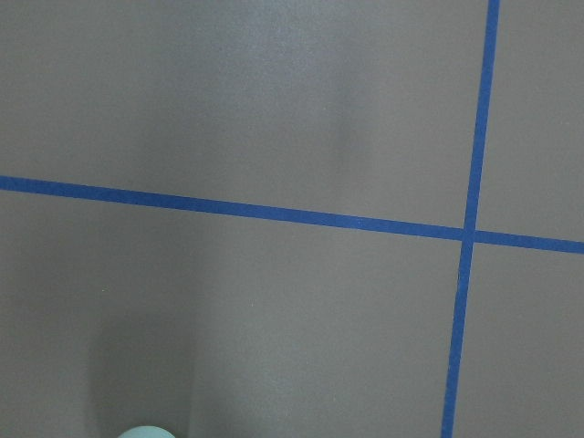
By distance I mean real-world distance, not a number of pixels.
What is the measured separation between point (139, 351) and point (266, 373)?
0.324 ft

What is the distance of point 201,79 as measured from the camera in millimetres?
324

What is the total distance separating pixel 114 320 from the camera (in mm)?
318

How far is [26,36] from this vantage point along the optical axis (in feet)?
1.013

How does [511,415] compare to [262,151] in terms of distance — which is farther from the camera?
[511,415]

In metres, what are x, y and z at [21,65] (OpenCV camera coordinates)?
(-0.197, -0.112, 0.309)

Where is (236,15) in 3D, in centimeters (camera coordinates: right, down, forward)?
(-4.2, -15.6, 32.6)

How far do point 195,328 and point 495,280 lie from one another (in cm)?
24.7

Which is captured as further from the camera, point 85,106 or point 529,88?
point 529,88

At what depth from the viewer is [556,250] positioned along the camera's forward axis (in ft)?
1.177

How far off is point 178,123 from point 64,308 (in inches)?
6.39

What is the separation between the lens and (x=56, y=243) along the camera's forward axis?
31.2cm

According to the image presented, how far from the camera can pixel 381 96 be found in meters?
0.340

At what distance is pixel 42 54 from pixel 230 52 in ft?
0.451

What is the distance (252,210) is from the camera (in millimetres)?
329

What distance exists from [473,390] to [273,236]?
0.210 m

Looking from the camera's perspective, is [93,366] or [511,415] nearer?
[93,366]

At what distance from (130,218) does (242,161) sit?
0.094 metres

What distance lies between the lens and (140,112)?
1.046 ft

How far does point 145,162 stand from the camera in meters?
0.319

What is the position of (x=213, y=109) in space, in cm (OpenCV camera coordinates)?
(-5.9, -8.3, 32.5)
